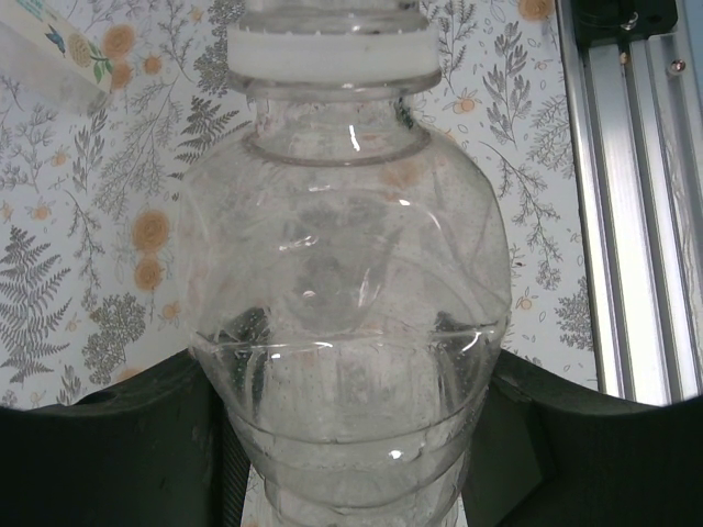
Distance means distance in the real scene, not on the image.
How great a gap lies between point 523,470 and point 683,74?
1.278 ft

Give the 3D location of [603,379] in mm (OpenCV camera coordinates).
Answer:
(184, 83, 306)

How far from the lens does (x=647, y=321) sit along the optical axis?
0.306 m

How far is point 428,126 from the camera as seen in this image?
0.362m

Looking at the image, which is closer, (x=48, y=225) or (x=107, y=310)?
(x=107, y=310)

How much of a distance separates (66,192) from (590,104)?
1.605 feet

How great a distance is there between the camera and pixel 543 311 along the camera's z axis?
321mm

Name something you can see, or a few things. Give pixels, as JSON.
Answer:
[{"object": "clear bottle", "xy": [342, 309]}]

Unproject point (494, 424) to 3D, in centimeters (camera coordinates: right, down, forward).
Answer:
(3.0, 3.3, 8.8)

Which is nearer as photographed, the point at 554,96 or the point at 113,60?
the point at 554,96

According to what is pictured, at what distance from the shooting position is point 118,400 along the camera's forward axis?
0.243 ft

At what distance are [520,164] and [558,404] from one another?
1.019ft

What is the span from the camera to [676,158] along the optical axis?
0.320 m

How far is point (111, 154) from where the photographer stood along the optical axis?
42.7cm

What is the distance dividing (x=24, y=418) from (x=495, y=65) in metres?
0.399

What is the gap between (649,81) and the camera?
0.333m

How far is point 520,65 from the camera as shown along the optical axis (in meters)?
0.356
